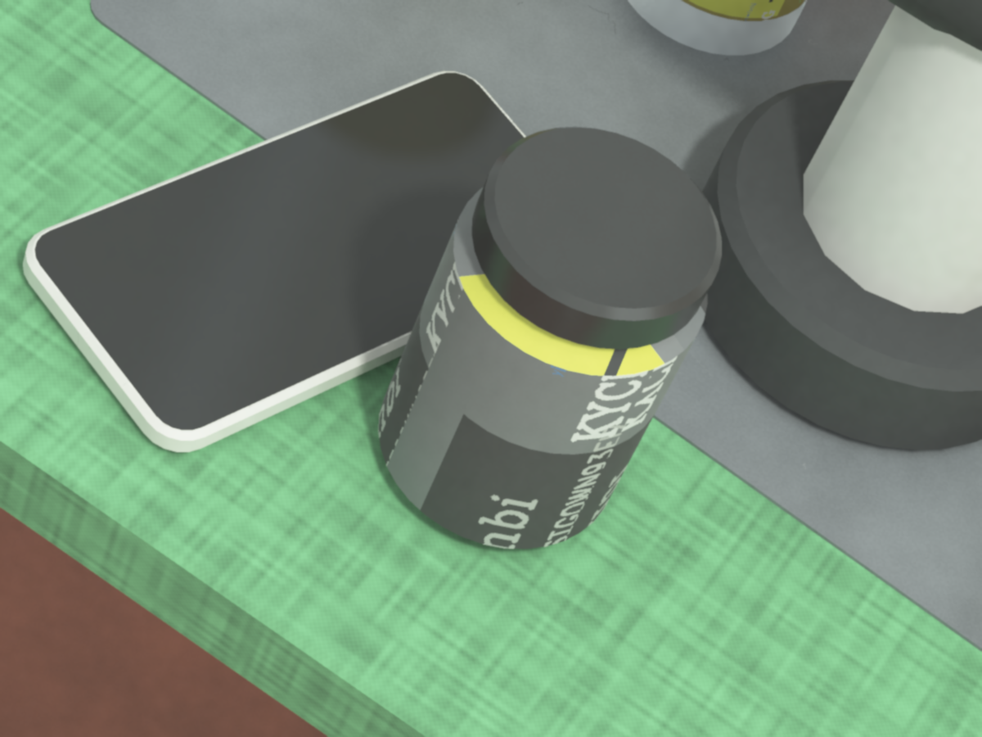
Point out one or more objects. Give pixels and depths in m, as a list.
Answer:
- jar (549,336): 0.708 m

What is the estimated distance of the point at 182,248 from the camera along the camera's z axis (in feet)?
2.596

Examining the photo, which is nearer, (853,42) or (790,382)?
(790,382)

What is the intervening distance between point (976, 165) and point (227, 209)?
0.642ft

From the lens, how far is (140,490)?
0.754 meters

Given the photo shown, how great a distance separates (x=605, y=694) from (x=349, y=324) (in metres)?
0.119

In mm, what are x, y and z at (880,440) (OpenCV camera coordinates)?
(105, 19, 820)

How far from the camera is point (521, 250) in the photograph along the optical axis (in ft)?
2.296

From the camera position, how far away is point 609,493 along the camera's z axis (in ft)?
2.525

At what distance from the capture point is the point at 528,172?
71.5cm

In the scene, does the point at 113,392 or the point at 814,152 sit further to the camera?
the point at 814,152

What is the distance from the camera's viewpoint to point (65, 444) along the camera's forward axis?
2.480 ft

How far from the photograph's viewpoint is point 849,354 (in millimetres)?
800

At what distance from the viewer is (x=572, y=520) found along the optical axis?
76.4 centimetres

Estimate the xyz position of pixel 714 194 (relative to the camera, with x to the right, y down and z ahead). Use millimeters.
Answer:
(61, -47, 827)

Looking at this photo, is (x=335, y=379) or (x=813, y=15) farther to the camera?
(x=813, y=15)

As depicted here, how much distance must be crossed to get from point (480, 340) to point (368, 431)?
78 mm

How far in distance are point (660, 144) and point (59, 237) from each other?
18.7 cm
